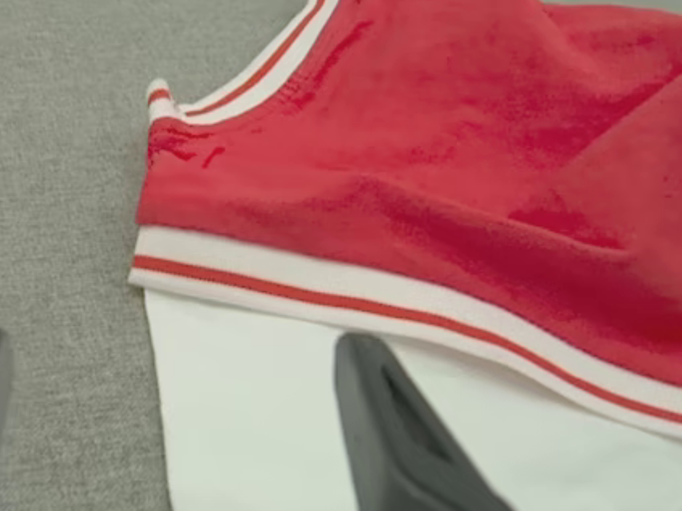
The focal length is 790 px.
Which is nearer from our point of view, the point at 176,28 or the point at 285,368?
the point at 285,368

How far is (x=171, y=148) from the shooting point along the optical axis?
231 millimetres

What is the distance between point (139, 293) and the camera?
201 mm

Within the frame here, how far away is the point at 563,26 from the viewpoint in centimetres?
29.5

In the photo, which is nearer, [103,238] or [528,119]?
[103,238]

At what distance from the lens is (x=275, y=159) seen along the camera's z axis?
0.821 feet

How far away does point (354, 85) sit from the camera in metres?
0.288

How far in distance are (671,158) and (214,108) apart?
13.6cm

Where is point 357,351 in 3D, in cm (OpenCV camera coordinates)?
(0.2, 1.2, 10.3)

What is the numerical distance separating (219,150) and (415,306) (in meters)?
0.081

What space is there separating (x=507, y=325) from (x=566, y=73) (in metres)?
0.099

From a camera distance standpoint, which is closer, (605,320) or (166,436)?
(166,436)

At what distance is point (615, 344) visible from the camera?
0.220m

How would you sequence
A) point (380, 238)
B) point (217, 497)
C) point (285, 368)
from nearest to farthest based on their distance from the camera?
point (217, 497) → point (285, 368) → point (380, 238)

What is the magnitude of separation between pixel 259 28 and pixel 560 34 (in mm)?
124

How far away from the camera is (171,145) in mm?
231

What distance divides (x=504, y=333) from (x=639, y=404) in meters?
0.035

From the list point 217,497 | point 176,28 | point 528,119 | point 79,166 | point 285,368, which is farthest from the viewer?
point 176,28

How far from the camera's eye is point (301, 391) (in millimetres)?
189

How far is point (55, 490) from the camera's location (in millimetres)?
153

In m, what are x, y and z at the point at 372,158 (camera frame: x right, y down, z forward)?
(0.009, -0.030, 0.260)

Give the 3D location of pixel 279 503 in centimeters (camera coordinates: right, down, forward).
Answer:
(-1.3, 5.2, 16.4)

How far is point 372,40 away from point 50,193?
0.460ft
